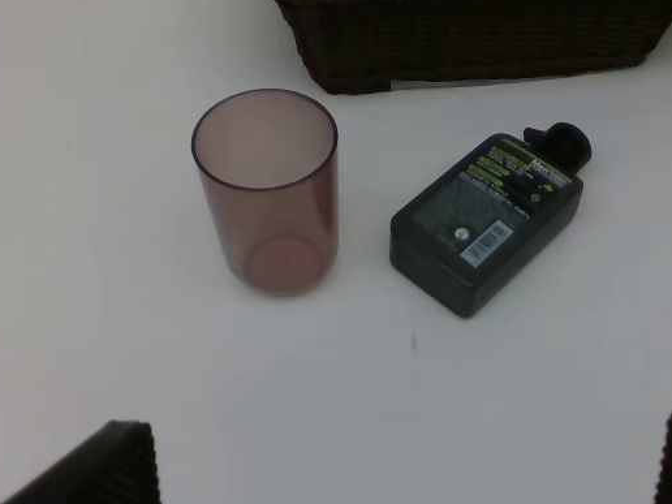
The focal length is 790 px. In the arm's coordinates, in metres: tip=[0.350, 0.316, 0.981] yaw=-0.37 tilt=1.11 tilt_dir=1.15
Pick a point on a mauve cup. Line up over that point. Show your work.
Mauve cup: pixel (265, 146)
Where the gripper would land: below the image
Error right in the image ≈ -0.049 m
Error up in the image ≈ 0.257 m
Image right, in the arm's axes = (cos(yaw), sin(yaw)) = (cos(-0.37), sin(-0.37)) = (0.932, -0.362)
Image up, in the arm's axes = (-sin(yaw), cos(yaw)) = (0.362, 0.932)
Move = error right * image right + error up * image up = -0.049 * (0.932, -0.362) + 0.257 * (0.362, 0.932) = (0.047, 0.257) m
New position = tip + move = (0.350, 0.316) + (0.047, 0.257) = (0.397, 0.573) m
Distance to move = sqrt(0.047^2 + 0.257^2) = 0.261 m
Lined up already (within 0.02 m)? 0.261 >= 0.02, so no
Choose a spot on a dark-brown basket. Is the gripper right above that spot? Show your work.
Dark-brown basket: pixel (383, 7)
Where the gripper would land: below the image
Error right in the image ≈ 0.012 m
Error up in the image ≈ 0.358 m
Image right, in the arm's axes = (cos(yaw), sin(yaw)) = (cos(-0.37), sin(-0.37)) = (0.932, -0.362)
Image up, in the arm's axes = (-sin(yaw), cos(yaw)) = (0.362, 0.932)
Move = error right * image right + error up * image up = 0.012 * (0.932, -0.362) + 0.358 * (0.362, 0.932) = (0.141, 0.329) m
New position = tip + move = (0.350, 0.316) + (0.141, 0.329) = (0.491, 0.645) m
Distance to move = sqrt(0.141^2 + 0.329^2) = 0.358 m
Lined up (within 0.02 m)? 0.358 >= 0.02, so no
